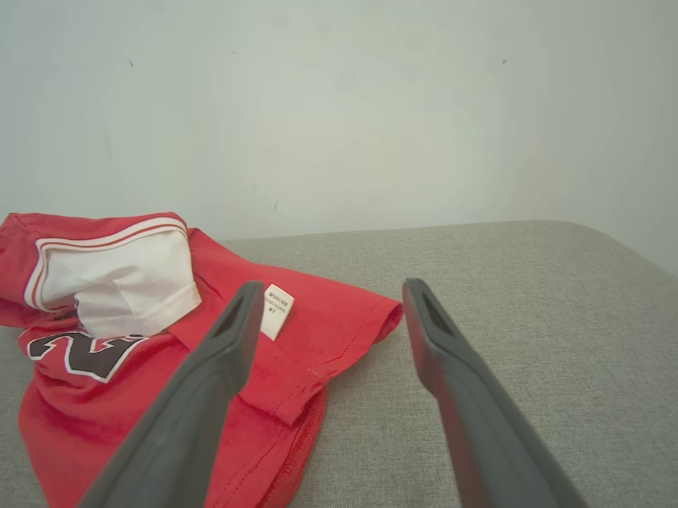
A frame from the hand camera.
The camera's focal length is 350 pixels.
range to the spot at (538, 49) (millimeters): 540
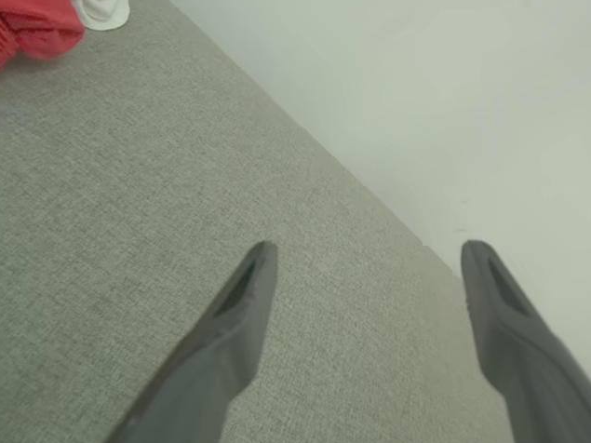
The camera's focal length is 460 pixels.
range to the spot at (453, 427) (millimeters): 299
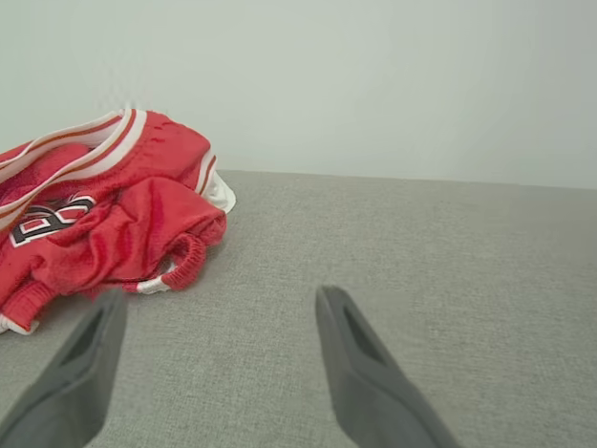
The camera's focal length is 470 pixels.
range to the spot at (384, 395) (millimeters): 82
